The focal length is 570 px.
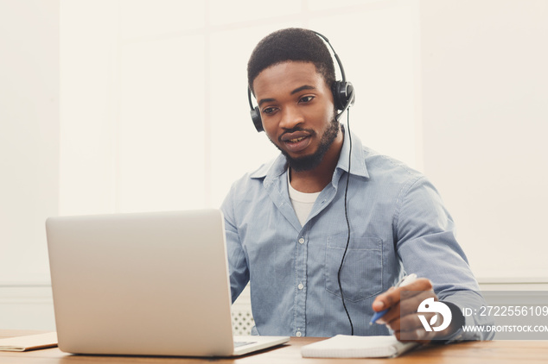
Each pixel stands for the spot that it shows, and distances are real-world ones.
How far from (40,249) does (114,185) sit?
50cm

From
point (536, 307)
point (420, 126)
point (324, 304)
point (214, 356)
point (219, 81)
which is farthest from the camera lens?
point (219, 81)

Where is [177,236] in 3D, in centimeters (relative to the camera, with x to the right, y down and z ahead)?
(-15, 8, 85)

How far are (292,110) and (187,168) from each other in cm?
141

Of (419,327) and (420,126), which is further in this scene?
(420,126)

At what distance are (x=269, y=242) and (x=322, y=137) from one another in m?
0.32

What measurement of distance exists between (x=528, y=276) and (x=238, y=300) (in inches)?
44.8

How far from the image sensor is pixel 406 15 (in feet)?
8.26

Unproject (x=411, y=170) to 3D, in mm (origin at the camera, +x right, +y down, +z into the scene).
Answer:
(364, -31, 1504)

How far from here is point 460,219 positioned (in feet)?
7.11

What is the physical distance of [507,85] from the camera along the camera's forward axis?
2.14 metres

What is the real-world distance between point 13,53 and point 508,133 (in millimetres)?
2244

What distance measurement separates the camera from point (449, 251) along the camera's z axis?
1268 mm

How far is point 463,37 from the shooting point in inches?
86.4

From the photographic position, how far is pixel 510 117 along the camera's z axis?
83.7 inches

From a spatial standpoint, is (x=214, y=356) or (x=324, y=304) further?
(x=324, y=304)

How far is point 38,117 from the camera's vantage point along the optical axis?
2.70 meters

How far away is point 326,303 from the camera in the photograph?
1447 mm

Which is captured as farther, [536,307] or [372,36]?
[372,36]

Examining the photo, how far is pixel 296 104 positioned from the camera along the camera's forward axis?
154cm

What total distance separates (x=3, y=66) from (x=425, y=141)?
1984 millimetres

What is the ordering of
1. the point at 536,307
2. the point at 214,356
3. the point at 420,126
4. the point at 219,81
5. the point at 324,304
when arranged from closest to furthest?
1. the point at 214,356
2. the point at 324,304
3. the point at 536,307
4. the point at 420,126
5. the point at 219,81

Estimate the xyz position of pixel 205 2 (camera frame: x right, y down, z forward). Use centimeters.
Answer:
(-35, -92, 290)
